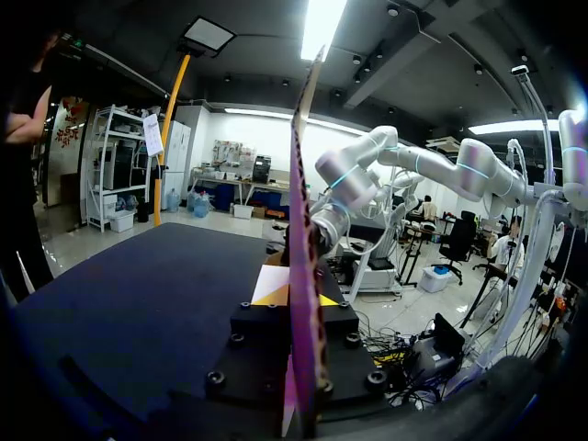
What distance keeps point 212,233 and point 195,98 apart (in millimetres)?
4997

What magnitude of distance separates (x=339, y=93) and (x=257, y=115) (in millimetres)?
2195

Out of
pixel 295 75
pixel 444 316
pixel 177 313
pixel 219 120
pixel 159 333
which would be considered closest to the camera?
pixel 159 333

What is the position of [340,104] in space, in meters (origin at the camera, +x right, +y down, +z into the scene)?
(1.126, -2.800, 4.215)

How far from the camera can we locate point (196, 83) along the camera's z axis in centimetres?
364.6

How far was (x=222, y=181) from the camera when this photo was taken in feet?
13.957

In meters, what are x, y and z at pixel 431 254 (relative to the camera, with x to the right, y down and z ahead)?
(3.088, 0.874, 3.571)

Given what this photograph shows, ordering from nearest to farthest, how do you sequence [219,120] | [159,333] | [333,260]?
[159,333]
[333,260]
[219,120]

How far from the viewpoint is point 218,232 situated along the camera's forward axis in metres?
0.726

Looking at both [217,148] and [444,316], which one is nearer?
[444,316]

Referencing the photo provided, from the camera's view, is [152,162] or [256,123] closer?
[152,162]

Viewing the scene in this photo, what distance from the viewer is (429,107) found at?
10.596ft

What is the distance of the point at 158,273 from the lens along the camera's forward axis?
0.365 m

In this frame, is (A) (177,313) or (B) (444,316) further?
(B) (444,316)

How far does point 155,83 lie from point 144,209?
2.809 m

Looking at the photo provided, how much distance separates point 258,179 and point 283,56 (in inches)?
110.97

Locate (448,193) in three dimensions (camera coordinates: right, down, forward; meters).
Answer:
(4.882, -0.709, 4.742)

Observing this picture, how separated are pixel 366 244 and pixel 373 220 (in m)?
0.283

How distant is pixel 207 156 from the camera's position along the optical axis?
4682 mm

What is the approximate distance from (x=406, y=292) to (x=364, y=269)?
88.9cm

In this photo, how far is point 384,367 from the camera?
30.75 inches

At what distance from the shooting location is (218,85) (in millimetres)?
3933

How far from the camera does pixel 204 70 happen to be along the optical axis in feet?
10.844
